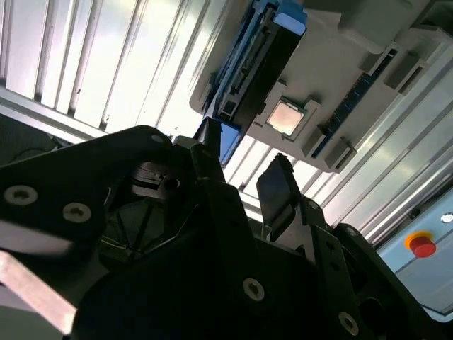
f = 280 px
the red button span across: 1.1 inches.
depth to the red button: 14.9 inches.
